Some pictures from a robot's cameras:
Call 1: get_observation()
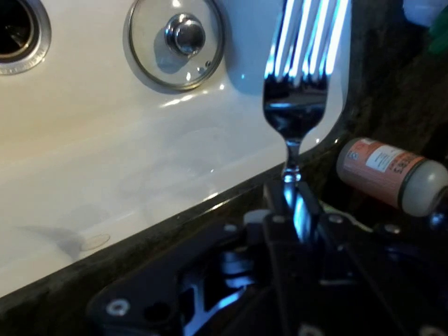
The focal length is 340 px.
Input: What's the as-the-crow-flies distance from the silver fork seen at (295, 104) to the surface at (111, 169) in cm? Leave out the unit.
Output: 42.5
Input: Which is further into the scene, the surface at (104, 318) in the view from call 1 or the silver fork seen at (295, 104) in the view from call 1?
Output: silver fork seen at (295, 104) in the view from call 1
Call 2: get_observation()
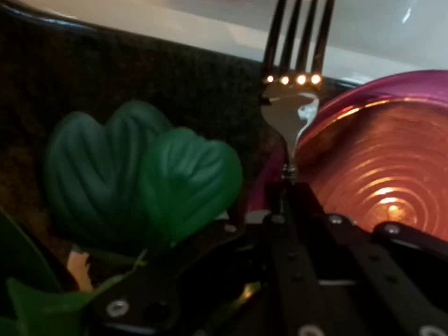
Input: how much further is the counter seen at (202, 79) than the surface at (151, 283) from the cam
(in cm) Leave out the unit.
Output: 10.4
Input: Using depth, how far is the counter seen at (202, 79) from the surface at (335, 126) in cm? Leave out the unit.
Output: 8.0
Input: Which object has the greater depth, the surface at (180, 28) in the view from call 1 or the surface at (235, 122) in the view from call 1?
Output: surface at (235, 122) in the view from call 1
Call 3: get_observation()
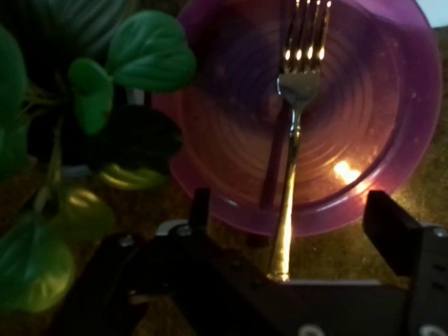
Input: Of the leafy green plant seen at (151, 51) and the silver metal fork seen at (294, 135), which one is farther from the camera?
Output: silver metal fork
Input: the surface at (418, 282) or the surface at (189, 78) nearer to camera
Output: surface at (418, 282)
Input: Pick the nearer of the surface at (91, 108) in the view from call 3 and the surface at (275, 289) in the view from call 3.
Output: surface at (275, 289) in the view from call 3
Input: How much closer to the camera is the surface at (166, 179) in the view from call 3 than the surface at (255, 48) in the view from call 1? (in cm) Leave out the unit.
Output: 37.0
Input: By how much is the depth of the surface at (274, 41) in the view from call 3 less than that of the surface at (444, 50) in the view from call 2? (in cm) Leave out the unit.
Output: 10.8
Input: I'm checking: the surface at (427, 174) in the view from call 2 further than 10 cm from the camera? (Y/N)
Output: Y
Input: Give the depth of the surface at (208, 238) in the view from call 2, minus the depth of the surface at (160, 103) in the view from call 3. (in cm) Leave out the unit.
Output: -11.8
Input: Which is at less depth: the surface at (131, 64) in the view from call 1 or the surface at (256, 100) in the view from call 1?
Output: surface at (131, 64) in the view from call 1
